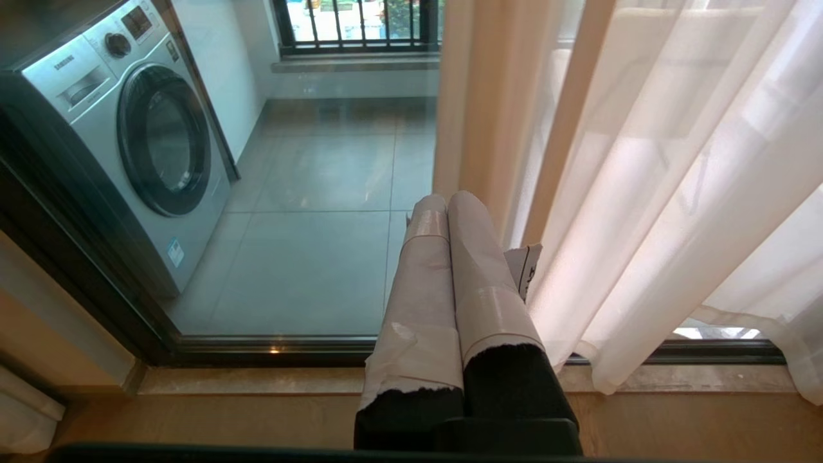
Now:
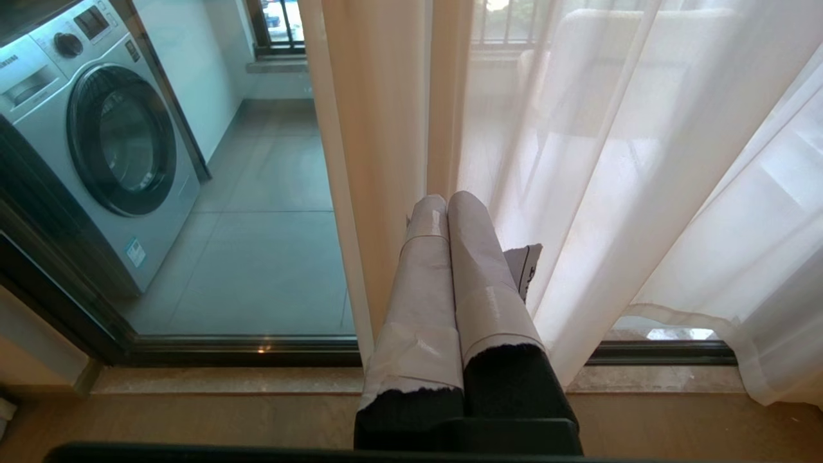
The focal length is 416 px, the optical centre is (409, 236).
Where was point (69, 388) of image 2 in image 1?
[118, 389]
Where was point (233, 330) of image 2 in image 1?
[278, 330]
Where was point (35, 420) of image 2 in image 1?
[82, 420]
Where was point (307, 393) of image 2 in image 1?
[354, 393]
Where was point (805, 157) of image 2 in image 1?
out of view
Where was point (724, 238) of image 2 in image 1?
[786, 235]
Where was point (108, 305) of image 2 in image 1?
[156, 306]
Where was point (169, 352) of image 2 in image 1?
[214, 352]
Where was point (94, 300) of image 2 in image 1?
[144, 300]
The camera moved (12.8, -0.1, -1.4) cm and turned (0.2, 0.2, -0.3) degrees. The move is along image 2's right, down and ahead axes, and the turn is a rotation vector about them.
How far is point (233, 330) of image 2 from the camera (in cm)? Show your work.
Same point in image 1: (278, 330)
Lens distortion: small
With the camera's turn undone = (278, 330) rotated by (-0.2, -0.2, 0.3) degrees = (276, 331)
Shift in x = 276 - 233 = 43 px
Pixels from centre = 276 - 409 = -133 px
Depth = (focal length * move right - pixels from centre * move ahead) / shift = (416 * 12.8 - (-133) * (-1.4)) / 43 = (5324.8 - 186.2) / 43 = 5138.6 / 43 = 119.5 cm
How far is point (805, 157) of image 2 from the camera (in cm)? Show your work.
Same point in image 1: out of view, so can't triangulate
Depth by eye: about 77.0 cm
